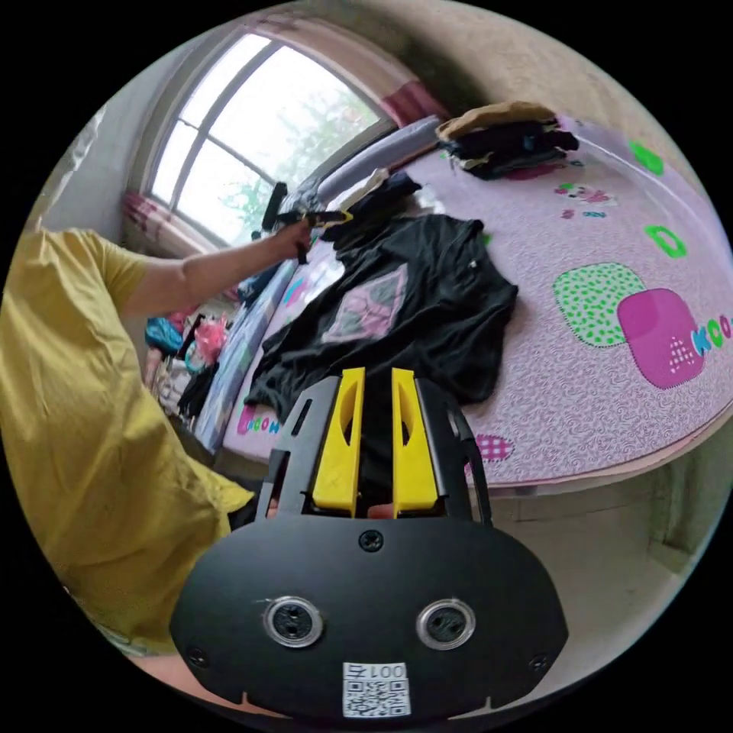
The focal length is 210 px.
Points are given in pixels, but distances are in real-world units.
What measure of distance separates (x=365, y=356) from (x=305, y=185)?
182.3 cm

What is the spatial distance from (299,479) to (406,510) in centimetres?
3.6

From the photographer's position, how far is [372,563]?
0.128 ft

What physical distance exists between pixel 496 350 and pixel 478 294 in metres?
0.10

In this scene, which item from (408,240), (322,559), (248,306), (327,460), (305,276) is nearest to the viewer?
(322,559)

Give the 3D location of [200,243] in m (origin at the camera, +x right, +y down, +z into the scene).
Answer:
(-1.968, -1.506, 1.779)

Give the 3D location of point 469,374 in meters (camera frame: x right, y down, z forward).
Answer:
(0.121, 0.002, 0.241)

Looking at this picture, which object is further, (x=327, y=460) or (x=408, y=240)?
(x=408, y=240)

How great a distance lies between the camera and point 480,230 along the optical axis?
33.2 centimetres

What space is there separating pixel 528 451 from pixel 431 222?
1.722 ft

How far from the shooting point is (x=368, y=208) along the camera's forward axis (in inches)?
23.54

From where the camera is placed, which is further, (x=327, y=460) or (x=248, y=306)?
(x=248, y=306)

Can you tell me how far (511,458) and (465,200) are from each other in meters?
0.60

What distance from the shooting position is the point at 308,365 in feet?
1.63

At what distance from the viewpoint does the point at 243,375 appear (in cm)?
85.0

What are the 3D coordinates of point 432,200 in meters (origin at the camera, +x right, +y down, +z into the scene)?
(0.199, -0.534, 0.522)

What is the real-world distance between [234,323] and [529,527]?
2229mm

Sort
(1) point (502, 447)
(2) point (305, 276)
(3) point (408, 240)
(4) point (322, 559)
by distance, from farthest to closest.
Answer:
(2) point (305, 276)
(3) point (408, 240)
(1) point (502, 447)
(4) point (322, 559)

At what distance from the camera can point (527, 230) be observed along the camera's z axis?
26.7 cm

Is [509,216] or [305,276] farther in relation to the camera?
[305,276]

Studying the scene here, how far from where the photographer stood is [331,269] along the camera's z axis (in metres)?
0.74

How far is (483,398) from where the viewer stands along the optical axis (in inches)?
8.75

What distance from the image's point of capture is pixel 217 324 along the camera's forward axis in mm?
1500
